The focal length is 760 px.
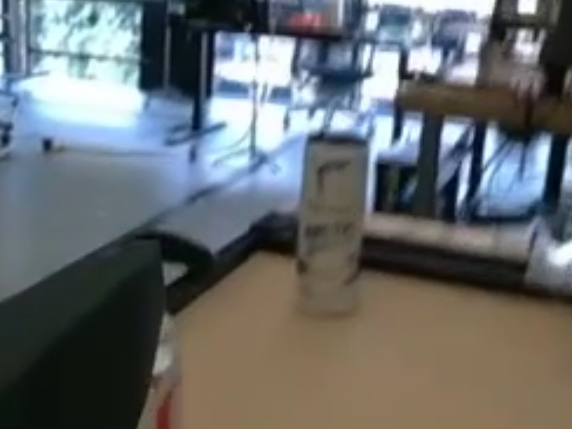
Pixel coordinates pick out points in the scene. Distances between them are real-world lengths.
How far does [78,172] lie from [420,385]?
3789 millimetres

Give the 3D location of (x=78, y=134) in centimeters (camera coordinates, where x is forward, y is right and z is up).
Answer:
(469.6, -126.0, 49.4)

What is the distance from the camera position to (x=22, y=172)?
13.475ft

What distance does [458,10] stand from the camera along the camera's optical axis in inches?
162.64

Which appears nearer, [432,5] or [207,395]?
[207,395]

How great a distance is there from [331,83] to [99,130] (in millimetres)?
1500

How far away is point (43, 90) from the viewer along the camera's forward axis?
16.288 feet

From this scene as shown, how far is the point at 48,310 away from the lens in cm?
8.4

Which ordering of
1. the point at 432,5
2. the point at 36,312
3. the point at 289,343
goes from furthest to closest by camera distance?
the point at 432,5, the point at 289,343, the point at 36,312

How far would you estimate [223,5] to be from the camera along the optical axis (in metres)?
4.41

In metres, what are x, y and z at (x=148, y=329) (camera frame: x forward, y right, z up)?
(0.103, -0.018, -0.015)

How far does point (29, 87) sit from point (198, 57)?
3.898ft

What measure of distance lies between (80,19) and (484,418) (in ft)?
15.64

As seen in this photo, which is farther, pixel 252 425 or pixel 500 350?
pixel 500 350

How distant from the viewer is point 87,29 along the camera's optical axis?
4.85m

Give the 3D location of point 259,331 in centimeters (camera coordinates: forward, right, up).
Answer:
(65.4, -2.1, -9.7)

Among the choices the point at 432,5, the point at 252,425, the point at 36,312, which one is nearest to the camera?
the point at 36,312

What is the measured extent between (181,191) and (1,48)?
1905 millimetres

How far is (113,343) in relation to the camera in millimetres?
91

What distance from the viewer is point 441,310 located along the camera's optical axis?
2.362 ft

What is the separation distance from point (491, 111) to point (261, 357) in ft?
4.86

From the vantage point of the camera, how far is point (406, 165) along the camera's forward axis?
260.7cm
